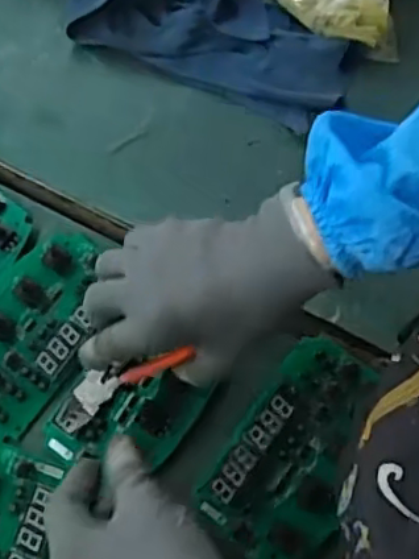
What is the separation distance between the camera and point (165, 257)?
438 millimetres

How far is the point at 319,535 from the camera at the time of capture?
0.50 meters

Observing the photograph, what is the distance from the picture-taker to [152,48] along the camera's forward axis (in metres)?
0.62

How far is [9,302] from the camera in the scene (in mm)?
547

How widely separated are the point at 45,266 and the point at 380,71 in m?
0.33

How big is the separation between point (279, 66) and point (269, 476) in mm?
325

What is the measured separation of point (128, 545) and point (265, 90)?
0.37 m

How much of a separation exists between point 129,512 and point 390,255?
0.646 feet

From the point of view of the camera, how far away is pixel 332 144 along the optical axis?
395 mm

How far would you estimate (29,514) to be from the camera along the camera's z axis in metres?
0.50

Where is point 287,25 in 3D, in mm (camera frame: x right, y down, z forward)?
(68, -220, 624)

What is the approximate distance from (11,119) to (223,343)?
0.30 m

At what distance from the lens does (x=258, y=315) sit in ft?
1.41

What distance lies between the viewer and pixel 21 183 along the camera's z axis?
1.980 ft

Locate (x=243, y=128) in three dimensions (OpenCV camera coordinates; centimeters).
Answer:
(2.8, -12.8, 61.5)

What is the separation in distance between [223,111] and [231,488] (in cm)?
29.6

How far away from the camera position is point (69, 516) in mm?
438

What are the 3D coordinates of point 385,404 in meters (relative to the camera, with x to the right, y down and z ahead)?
(0.080, 0.055, 0.361)
